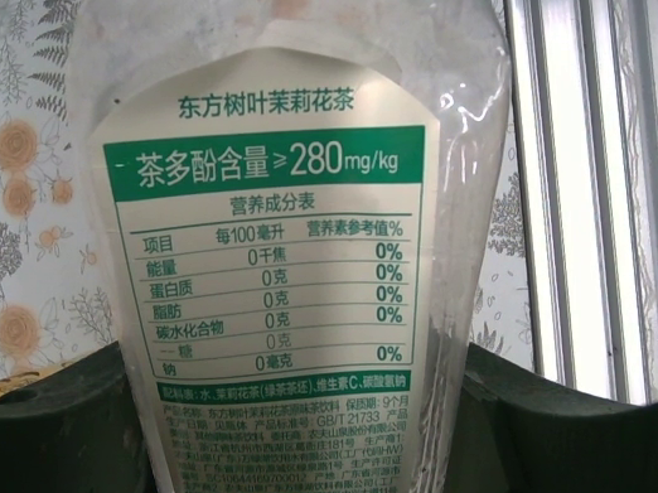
which of the point at (593, 120) and the point at (338, 162) does the camera see from farther away

Of the two, the point at (593, 120) and the point at (338, 162), the farther is the point at (593, 120).

In this photo, does the point at (279, 429) lie less than 4 inches from the point the shot was taken from? True or false?

True

Quick check: how far is the point at (593, 120) from the point at (101, 460)?

The distance of the point at (593, 120) from the point at (101, 460) is about 13.5 inches.

What is the direct line distance between the point at (279, 429) and the point at (163, 309)?

The point at (163, 309) lies at a distance from the point at (279, 429) of about 1.0 inches.

Give me the depth of the point at (34, 383).

The range from the camera to the point at (34, 383) is 2.9 inches.

